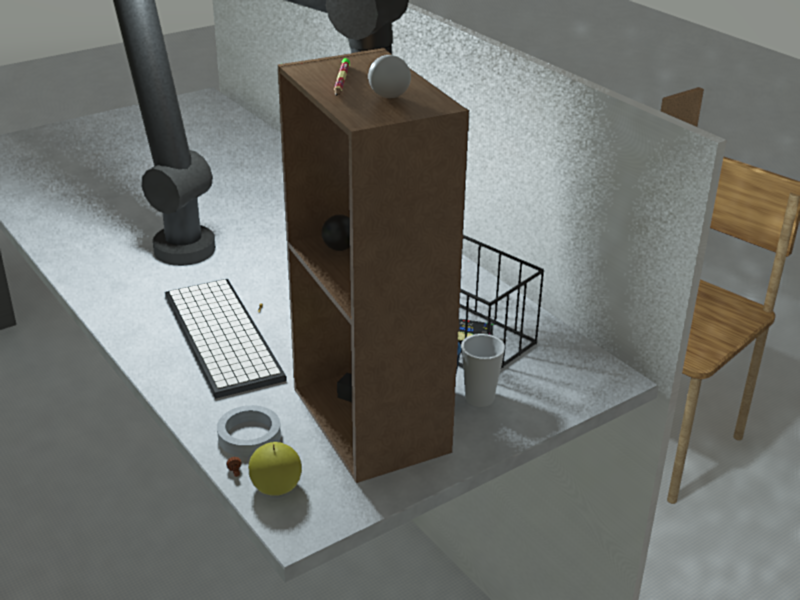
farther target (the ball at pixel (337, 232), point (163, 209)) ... Point (163, 209).
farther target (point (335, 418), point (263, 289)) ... Point (263, 289).
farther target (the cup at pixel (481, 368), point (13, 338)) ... Point (13, 338).
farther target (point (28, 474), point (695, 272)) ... Point (28, 474).
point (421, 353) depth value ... 1.57 meters.
